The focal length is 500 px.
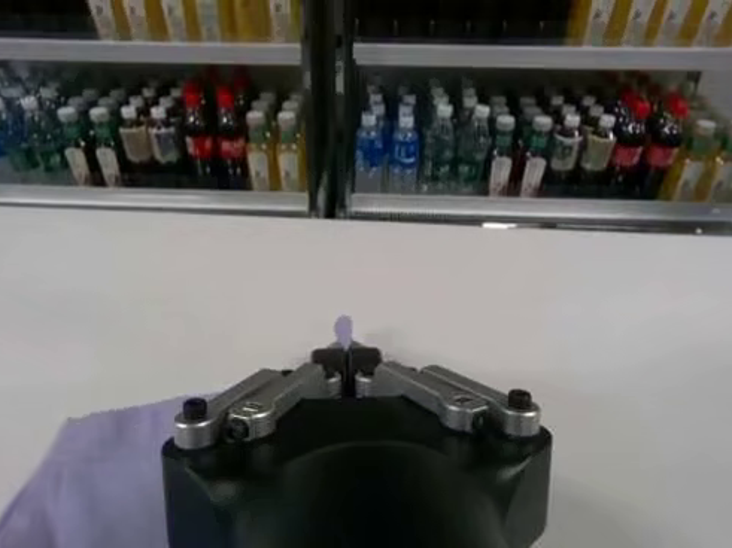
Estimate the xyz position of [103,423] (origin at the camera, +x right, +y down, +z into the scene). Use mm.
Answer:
(-106, 61, 197)

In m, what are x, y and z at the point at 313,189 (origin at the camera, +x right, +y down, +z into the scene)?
(-0.121, -0.194, 1.144)

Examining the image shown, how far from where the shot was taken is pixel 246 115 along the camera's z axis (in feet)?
3.602

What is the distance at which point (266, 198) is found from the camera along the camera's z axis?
3.698ft

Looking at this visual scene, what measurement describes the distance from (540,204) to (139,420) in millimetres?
1047

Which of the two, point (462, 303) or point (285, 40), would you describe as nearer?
point (462, 303)

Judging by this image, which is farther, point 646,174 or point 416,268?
point 646,174

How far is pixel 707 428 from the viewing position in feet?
0.664

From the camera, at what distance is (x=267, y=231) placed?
1.015 feet

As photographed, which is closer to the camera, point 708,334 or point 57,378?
point 57,378

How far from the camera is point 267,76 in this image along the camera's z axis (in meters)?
1.229

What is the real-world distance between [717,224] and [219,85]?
1.164 metres

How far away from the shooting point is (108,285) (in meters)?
0.266

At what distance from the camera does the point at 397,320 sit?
0.249 meters

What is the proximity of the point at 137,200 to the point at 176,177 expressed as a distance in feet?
0.340

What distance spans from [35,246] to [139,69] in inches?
46.07

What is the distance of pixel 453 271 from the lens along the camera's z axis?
0.281 metres
